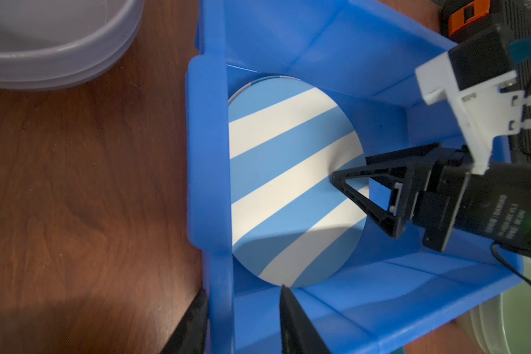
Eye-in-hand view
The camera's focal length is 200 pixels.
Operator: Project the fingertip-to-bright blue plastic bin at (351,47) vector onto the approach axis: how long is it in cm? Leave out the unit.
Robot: 17
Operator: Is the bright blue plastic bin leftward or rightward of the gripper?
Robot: right
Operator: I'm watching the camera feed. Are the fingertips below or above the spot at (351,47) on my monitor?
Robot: below
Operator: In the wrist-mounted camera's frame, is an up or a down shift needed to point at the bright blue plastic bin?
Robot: up
